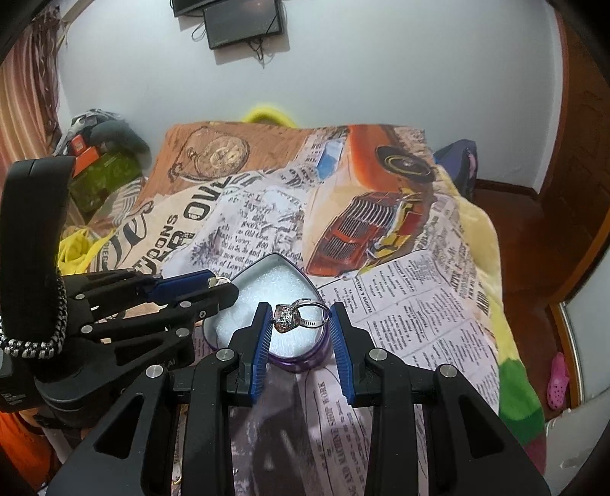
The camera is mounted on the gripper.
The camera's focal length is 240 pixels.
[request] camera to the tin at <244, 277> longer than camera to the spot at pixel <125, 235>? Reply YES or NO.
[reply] NO
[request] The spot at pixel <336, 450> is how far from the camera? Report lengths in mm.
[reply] approximately 113 millimeters
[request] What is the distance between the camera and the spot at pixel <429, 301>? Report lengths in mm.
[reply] approximately 187 millimeters
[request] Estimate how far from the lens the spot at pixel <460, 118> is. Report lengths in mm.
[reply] approximately 970 millimeters
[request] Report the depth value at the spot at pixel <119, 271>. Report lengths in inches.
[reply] approximately 5.7 inches
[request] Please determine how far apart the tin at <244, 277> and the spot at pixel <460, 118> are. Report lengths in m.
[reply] approximately 1.502 meters
